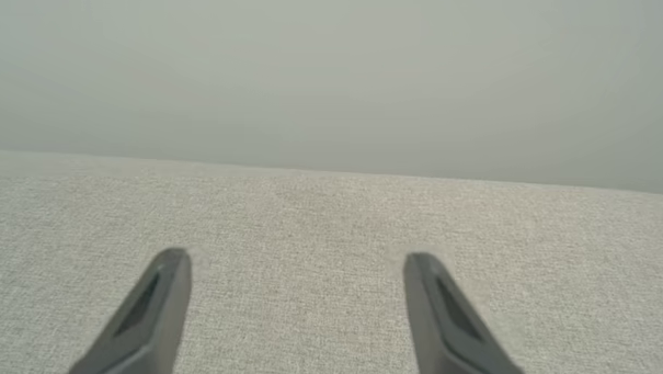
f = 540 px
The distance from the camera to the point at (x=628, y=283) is 0.36 m.
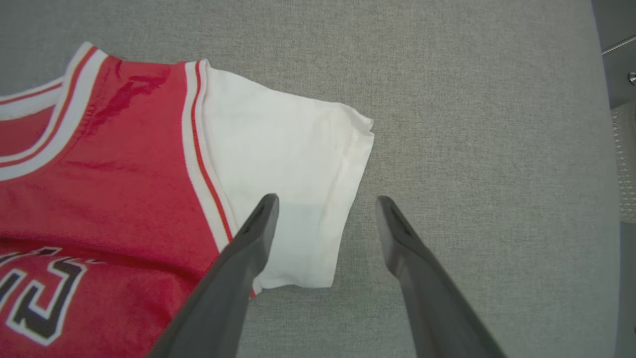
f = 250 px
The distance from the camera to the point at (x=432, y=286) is 0.07 m.
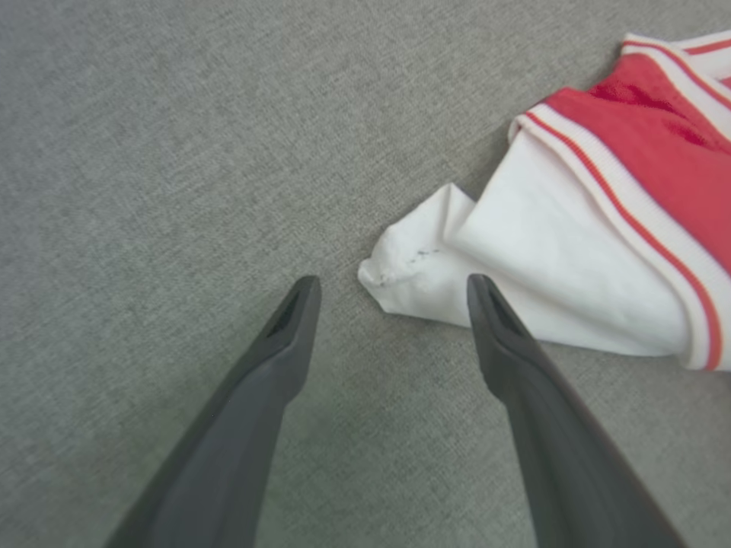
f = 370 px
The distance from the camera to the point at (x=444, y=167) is 0.13 m.
